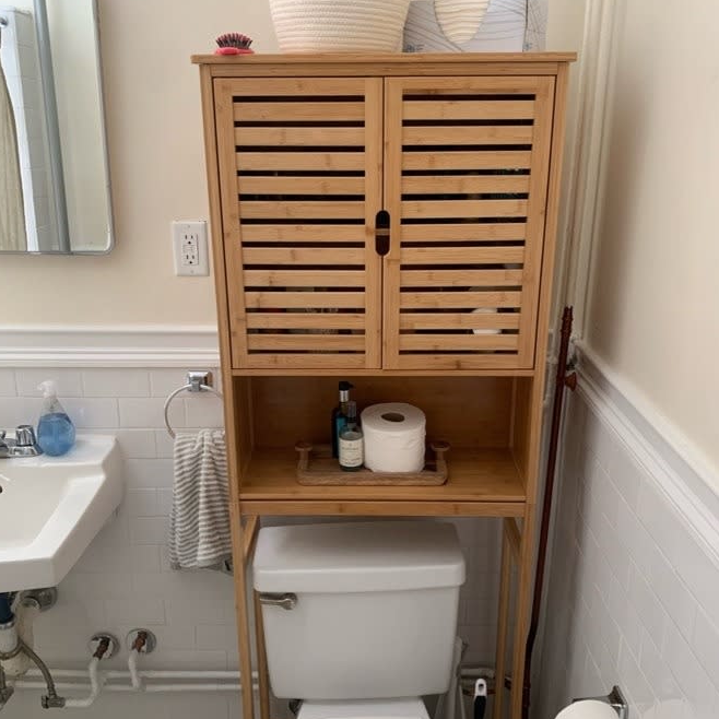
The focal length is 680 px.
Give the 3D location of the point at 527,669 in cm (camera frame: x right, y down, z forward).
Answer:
(40, 73, 162)

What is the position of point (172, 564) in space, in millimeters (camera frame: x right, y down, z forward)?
(-442, 483, 1612)

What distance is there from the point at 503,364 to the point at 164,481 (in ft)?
2.86

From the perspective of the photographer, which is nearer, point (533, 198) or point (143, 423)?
point (533, 198)

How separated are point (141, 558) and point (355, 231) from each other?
1.03 metres

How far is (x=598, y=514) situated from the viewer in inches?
51.6

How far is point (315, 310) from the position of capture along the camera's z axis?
122 centimetres

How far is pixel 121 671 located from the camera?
5.87ft

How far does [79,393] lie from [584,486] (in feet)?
3.72

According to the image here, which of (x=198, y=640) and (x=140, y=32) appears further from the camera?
(x=198, y=640)

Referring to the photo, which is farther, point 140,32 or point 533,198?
point 140,32

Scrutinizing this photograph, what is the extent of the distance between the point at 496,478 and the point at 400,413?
0.78 feet

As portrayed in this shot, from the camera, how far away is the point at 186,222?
1.46 meters

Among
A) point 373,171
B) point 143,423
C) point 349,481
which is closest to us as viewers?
point 373,171

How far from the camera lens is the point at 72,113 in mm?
1403

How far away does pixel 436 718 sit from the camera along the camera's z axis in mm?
1676

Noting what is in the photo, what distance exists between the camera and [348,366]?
4.07 feet

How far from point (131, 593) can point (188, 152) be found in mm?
1082

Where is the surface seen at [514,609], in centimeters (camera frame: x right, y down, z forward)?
(39, 63, 173)

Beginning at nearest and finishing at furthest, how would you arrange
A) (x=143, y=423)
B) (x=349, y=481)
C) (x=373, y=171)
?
(x=373, y=171) → (x=349, y=481) → (x=143, y=423)

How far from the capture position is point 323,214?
3.80 ft

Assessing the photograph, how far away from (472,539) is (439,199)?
0.89 meters

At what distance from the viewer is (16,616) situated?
1.62 meters
